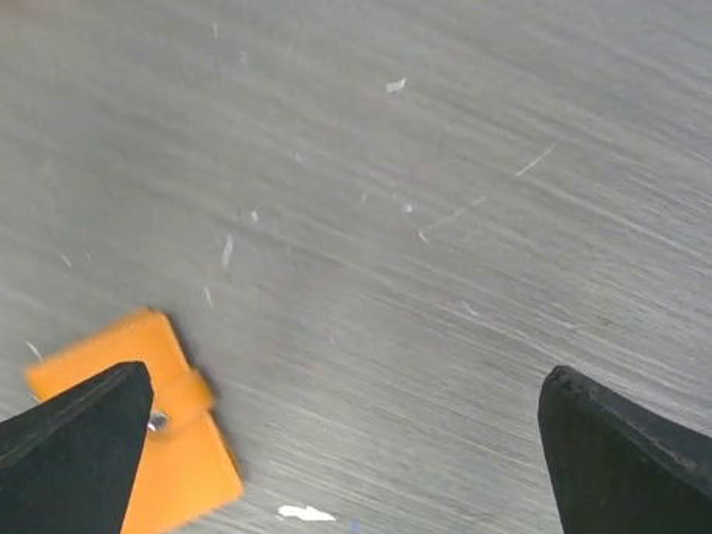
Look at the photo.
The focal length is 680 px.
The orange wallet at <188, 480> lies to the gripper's left.
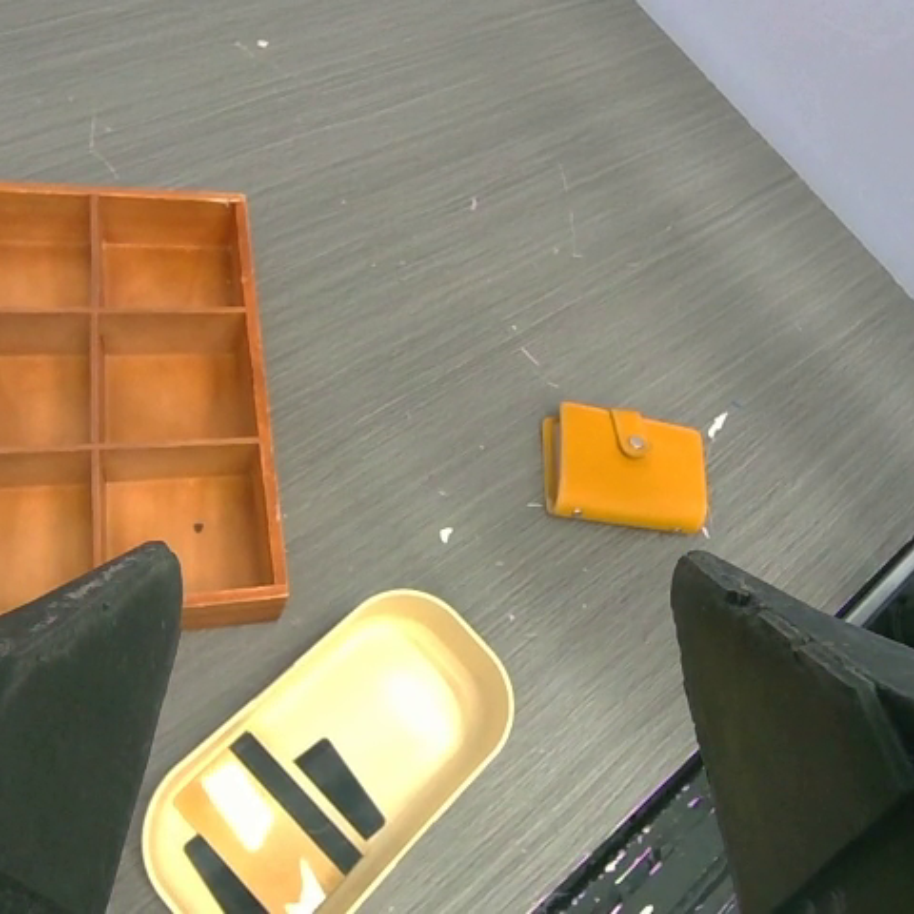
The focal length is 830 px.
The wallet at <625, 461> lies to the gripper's right.
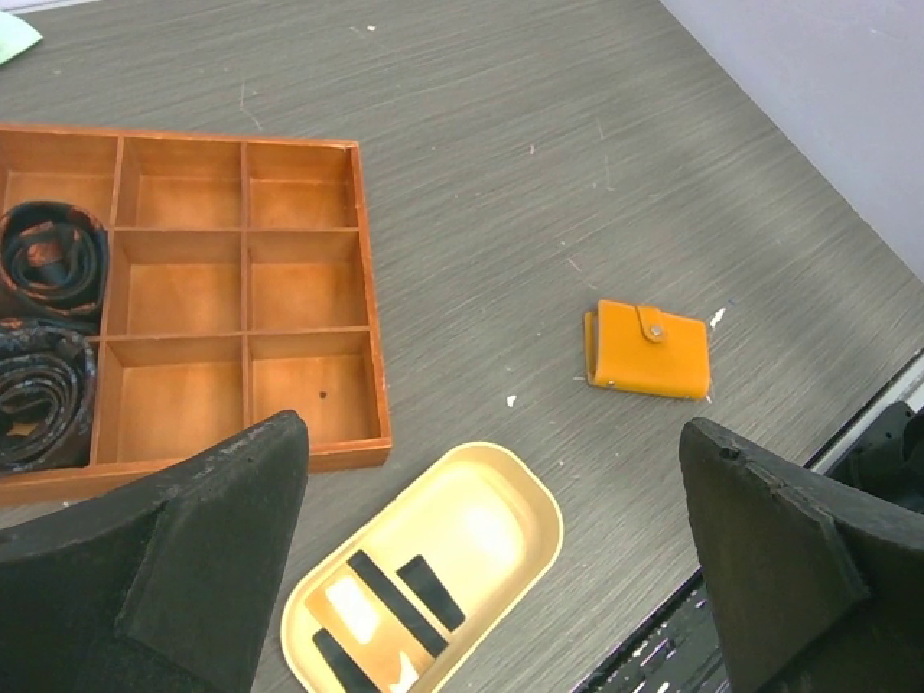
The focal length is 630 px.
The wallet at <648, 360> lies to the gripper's right.
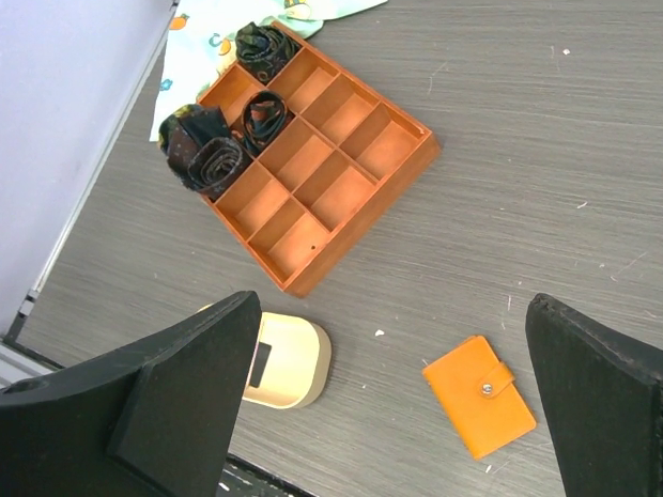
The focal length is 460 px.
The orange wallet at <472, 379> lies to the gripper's right.
